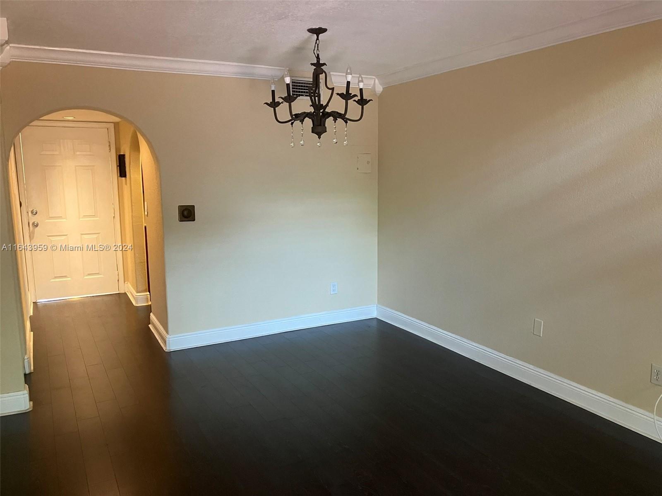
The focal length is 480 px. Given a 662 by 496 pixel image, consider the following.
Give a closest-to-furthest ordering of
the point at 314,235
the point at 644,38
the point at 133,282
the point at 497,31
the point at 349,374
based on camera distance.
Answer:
1. the point at 644,38
2. the point at 497,31
3. the point at 349,374
4. the point at 314,235
5. the point at 133,282

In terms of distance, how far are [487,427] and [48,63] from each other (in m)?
3.85

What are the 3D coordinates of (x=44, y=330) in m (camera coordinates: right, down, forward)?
(-2.85, 0.82, 4.75)

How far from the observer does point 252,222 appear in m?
4.32

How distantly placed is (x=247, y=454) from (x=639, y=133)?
280 cm

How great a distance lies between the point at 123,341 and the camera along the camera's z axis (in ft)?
14.5

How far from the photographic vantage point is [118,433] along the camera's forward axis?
2.82 meters

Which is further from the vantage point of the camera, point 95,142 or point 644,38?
point 95,142

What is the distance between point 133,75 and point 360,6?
2067 mm

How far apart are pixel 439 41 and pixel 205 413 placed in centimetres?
294

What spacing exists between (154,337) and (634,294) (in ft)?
12.8

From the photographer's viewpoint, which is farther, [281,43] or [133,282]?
[133,282]

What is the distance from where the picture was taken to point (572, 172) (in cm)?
301

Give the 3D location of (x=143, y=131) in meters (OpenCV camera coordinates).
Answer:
(-1.50, -0.93, 3.81)

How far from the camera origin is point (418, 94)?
4199 mm

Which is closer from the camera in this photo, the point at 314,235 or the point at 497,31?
the point at 497,31

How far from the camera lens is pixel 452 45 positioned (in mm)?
3406

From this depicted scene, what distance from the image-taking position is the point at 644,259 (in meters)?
2.70

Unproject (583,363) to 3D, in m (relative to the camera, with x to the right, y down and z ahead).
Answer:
(1.61, 0.74, 3.05)

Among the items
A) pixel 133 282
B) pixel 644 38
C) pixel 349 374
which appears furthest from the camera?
pixel 133 282

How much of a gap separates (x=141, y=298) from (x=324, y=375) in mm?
3062

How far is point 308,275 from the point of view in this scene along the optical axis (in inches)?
183

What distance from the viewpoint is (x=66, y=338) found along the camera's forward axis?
451cm
